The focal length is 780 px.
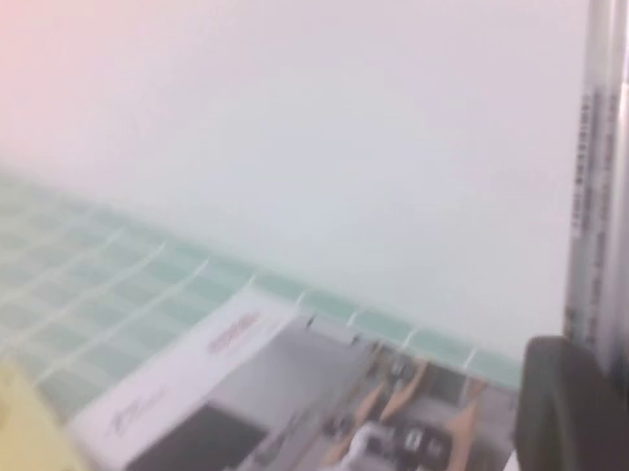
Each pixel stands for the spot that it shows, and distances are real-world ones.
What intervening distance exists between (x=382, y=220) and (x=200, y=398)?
20.0 centimetres

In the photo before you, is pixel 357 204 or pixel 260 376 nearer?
pixel 260 376

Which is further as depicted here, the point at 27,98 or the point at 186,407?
the point at 27,98

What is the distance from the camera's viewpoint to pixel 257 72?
61.5 centimetres

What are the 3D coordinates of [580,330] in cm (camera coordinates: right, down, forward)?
(4.0, 1.4, 11.8)

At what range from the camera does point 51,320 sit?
0.589 metres

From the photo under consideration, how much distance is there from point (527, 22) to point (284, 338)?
0.920 ft

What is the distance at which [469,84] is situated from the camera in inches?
21.02

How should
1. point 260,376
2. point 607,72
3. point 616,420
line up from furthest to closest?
1. point 260,376
2. point 607,72
3. point 616,420

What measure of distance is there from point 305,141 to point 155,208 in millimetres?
188

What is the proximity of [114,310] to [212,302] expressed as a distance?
78 millimetres

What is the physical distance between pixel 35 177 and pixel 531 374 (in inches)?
30.29

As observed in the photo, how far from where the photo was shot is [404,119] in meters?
0.568

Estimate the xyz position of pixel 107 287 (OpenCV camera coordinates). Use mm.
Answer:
(-170, 43, 638)

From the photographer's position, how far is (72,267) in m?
0.662

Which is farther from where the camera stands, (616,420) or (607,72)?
(607,72)

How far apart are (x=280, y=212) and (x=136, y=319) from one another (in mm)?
151

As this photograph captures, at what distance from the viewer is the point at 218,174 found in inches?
26.66

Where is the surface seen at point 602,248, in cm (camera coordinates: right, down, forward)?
(4.2, 0.2, 11.5)

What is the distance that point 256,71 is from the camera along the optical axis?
61.6cm

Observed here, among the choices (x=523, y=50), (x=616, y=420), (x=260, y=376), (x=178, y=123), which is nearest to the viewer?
(x=616, y=420)

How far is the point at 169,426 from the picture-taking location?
19.49 inches

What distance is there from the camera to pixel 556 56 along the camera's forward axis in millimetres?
499
